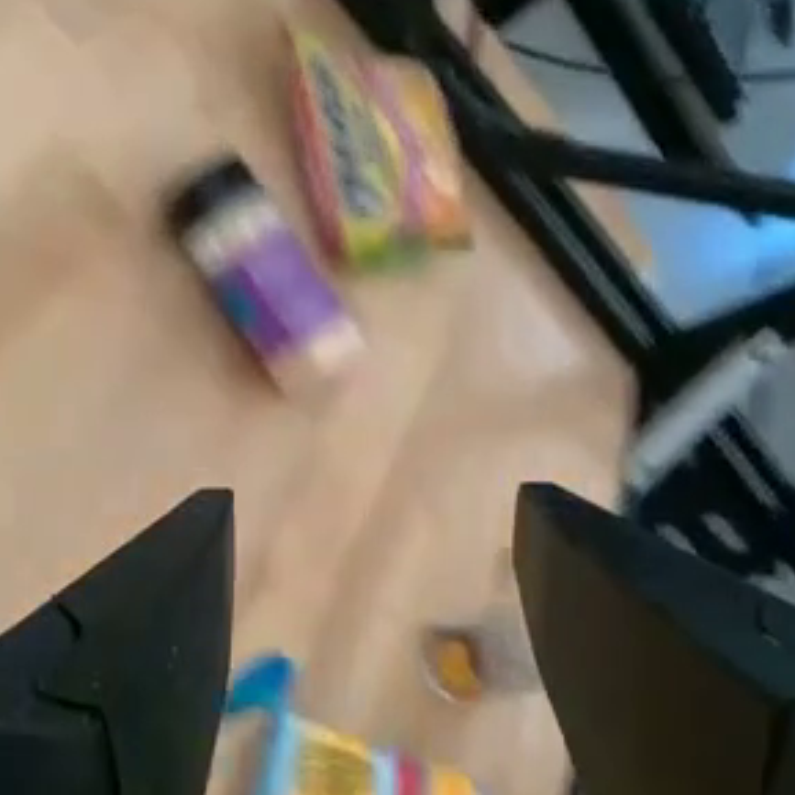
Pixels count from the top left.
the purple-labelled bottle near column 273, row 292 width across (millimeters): 47
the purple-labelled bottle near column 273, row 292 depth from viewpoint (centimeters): 40
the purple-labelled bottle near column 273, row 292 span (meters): 0.11
